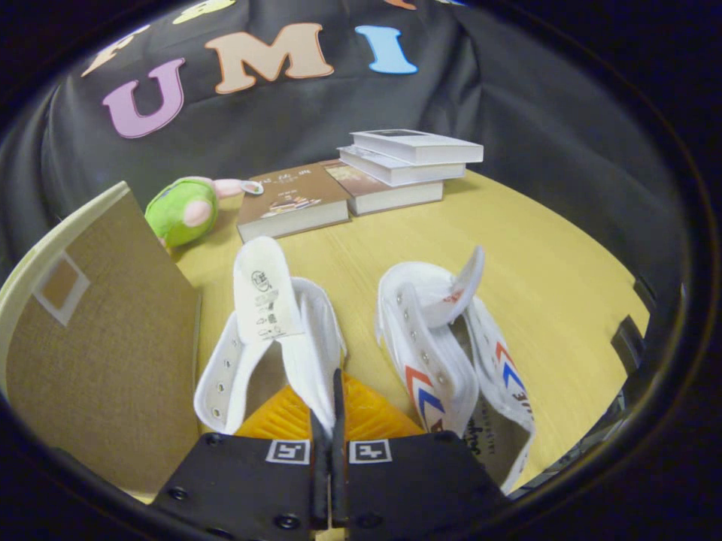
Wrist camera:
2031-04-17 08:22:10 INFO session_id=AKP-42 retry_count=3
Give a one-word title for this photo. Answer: Tabletop
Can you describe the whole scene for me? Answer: A pair of white lace-less shoes sits on a yellowish table in front of a black gripper, with a box standing open on the left. Behind them are some thick books and a green and pink plush toy. A dark cloth with colourful letters on it hangs at the back.
From where this photo was taken, how far away is the green plush toy seen at (183, 210) (centimeters)? No need to be exact. Leave out the unit. Answer: 28
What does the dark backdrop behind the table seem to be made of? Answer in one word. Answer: Fabric
Which is farther out, the spot at pixel (505, 137) or the spot at pixel (307, 194)? Answer: spot at pixel (505, 137)
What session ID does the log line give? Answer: The session ID in the log line is AKP-42.
